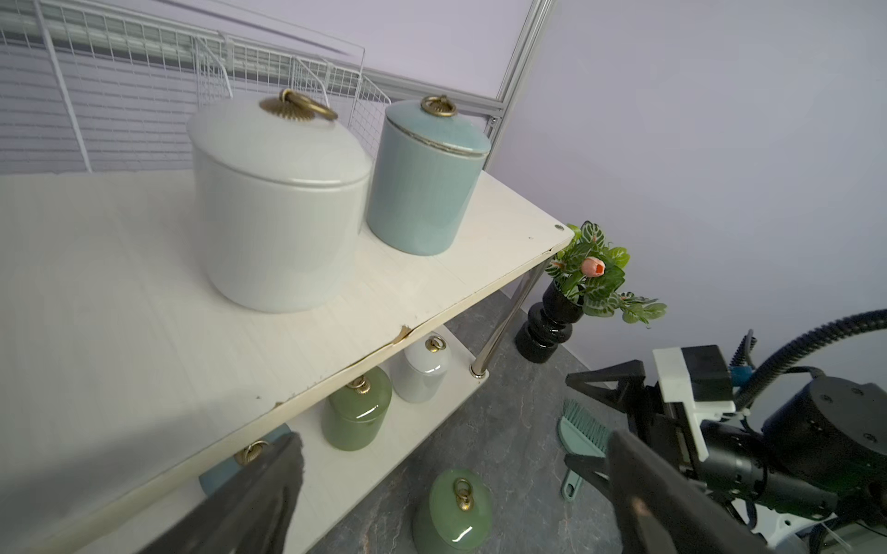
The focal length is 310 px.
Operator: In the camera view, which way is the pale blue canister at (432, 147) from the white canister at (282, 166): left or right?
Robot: Right.
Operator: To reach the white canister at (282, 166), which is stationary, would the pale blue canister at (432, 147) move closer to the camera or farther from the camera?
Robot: Closer.
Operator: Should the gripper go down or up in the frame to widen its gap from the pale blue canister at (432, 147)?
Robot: Down.
